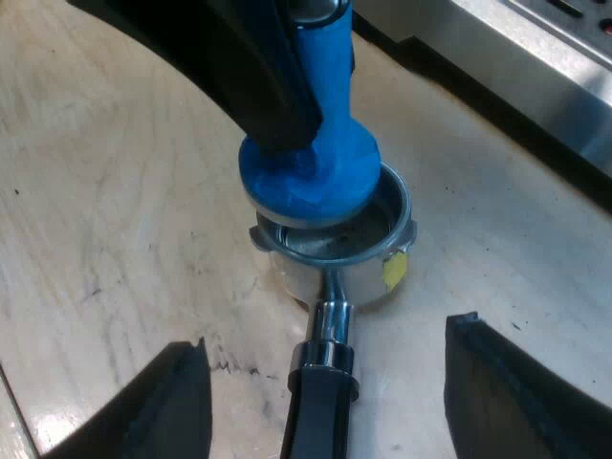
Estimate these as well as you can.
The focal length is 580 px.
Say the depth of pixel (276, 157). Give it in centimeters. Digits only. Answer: 19.7
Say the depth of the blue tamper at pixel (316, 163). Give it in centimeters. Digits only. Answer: 18.9
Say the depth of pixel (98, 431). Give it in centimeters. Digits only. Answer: 8.1
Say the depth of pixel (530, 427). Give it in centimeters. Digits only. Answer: 8.4
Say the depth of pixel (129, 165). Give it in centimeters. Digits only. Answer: 29.1
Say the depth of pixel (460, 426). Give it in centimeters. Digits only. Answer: 11.5
